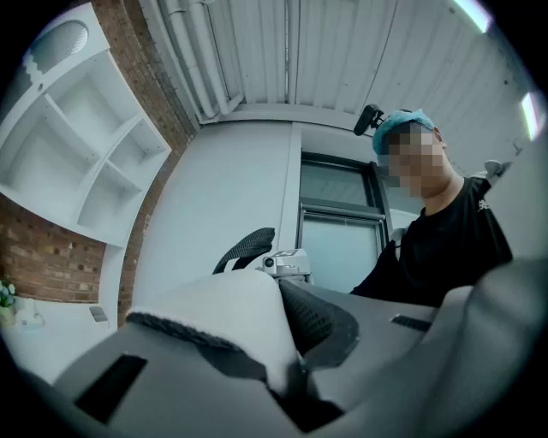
Length of the straight line joining pixel (370, 210) and pixel (366, 191), in meters? Format: JSON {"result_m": 0.437}
Given pixel (366, 191) and pixel (277, 156), return the one closer to the camera. Format: JSON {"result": "pixel (277, 156)"}
Depth of pixel (188, 125) from the viewer, in meters? Format: JSON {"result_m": 1.045}
Along the viewing direction, how far away is pixel (365, 201), in meters? Format: JSON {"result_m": 1.313}
Does the gap between the lens and pixel (370, 210) exceed 0.8 metres? Format: JSON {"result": true}
Where along the depth axis is pixel (337, 182), counting from the camera, in meters? Format: JSON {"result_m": 1.391}
please estimate depth for pixel (341, 130)
(Unit: meters) Format: JSON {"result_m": 1.147}
